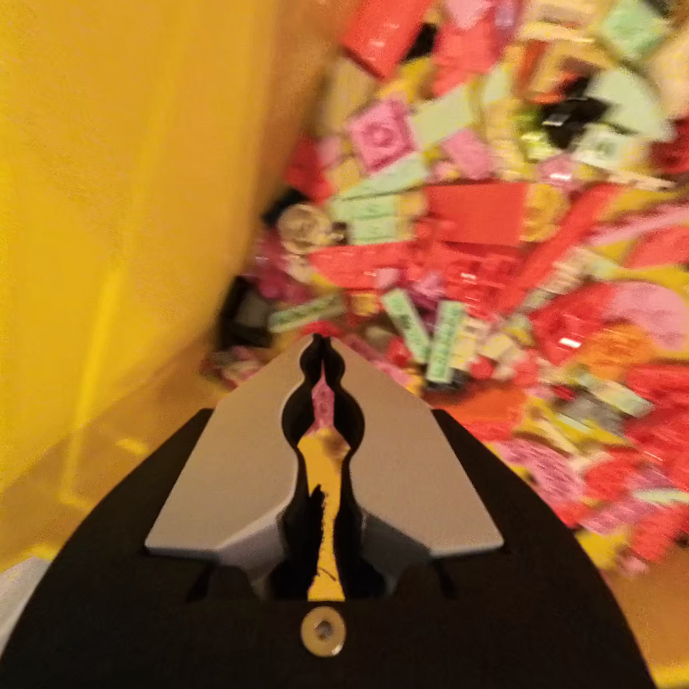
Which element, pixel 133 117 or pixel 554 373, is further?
pixel 554 373

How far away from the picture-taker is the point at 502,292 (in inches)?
5.04

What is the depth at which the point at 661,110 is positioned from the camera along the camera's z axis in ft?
0.344

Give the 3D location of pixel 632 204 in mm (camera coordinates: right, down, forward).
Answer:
(87, -41, 122)

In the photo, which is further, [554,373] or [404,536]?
[554,373]

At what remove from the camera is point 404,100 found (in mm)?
108

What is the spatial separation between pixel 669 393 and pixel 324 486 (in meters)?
0.145

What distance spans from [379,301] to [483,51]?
0.241 feet

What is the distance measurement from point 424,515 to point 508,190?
0.295 ft

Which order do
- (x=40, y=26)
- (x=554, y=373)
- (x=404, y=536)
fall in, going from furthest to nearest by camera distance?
(x=554, y=373) → (x=404, y=536) → (x=40, y=26)

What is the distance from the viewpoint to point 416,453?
0.270ft

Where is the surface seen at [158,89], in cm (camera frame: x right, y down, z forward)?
(-2.7, -3.7, 5.7)

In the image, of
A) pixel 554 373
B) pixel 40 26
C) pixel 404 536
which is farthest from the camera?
pixel 554 373

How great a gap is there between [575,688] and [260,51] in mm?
110

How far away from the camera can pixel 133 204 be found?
0.066m

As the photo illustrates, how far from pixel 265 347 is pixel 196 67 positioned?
108mm

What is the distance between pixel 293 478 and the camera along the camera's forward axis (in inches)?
2.92

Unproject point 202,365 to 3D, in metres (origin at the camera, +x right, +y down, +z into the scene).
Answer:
(-0.066, 0.011, 0.167)

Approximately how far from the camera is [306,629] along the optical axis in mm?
47

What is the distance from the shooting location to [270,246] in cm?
13.9

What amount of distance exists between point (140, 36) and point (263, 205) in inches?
3.09

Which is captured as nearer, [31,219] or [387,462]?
[31,219]

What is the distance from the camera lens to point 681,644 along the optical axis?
170 millimetres
